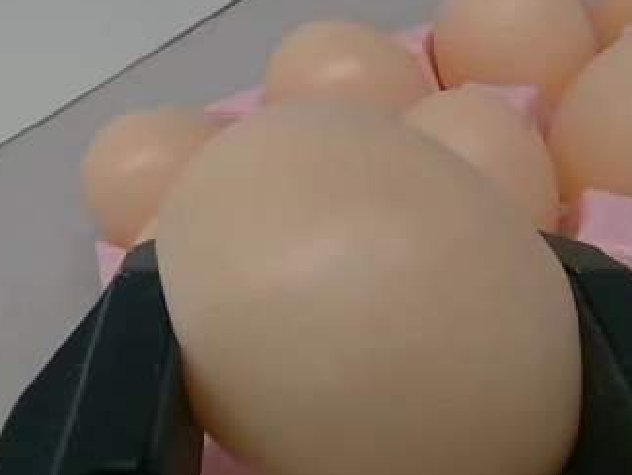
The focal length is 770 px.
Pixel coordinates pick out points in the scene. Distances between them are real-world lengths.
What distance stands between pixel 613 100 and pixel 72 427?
12.7 centimetres

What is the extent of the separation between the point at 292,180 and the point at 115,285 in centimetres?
2.1

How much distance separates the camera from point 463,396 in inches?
2.61

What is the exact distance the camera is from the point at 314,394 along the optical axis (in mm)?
67

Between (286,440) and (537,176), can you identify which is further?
(537,176)

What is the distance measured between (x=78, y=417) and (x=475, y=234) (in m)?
0.038

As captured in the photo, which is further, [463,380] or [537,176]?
[537,176]

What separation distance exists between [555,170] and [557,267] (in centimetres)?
8.5

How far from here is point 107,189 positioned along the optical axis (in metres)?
0.161

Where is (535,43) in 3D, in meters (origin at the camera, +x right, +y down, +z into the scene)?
(0.053, -0.047, 0.184)

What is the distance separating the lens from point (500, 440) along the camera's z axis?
6.8 centimetres

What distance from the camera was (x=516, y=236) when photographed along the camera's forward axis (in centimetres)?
7.4

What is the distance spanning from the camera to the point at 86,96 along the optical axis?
0.255 meters

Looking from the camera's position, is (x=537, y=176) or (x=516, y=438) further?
(x=537, y=176)

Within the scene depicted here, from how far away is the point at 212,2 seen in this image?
0.293 meters

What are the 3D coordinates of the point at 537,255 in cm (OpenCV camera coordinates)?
(2.1, 0.2, 7.4)

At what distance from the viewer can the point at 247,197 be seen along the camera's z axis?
72mm

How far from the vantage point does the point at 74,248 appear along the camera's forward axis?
0.201 m

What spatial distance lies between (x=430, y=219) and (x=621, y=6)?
15.6 centimetres

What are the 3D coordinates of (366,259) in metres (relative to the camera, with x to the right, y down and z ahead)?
(0.004, 0.002, 0.067)
